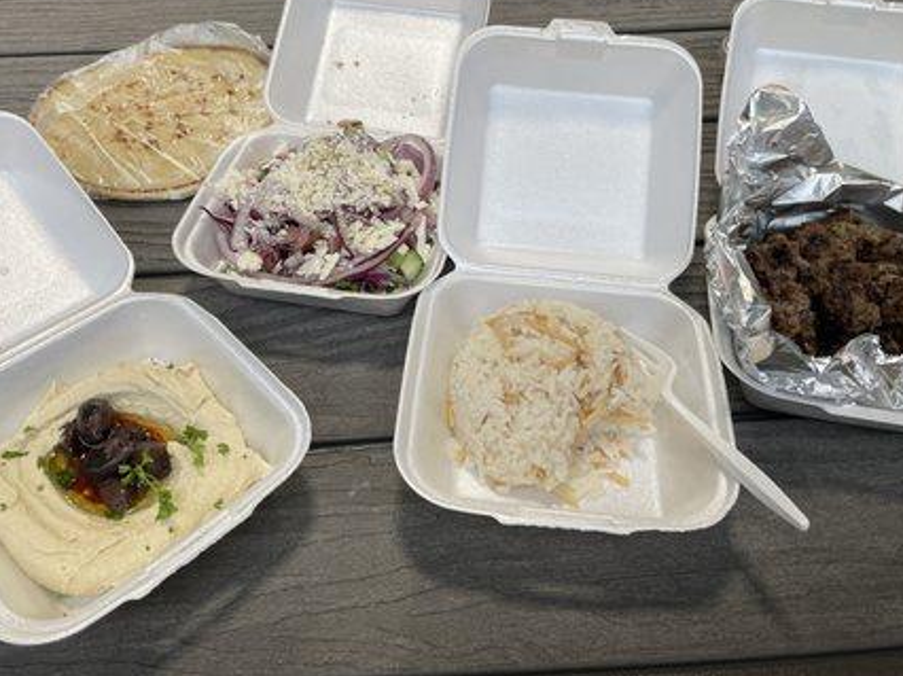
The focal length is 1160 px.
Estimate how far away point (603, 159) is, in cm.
61.8
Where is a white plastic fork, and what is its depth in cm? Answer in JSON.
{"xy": [719, 443], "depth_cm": 48.9}
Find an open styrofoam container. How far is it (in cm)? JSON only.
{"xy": [9, 333], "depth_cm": 56.8}
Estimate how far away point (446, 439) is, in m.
0.536
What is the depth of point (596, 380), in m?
0.525
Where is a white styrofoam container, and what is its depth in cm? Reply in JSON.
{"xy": [577, 240], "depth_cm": 59.9}
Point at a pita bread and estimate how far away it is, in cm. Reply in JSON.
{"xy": [151, 119], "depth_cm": 66.6}
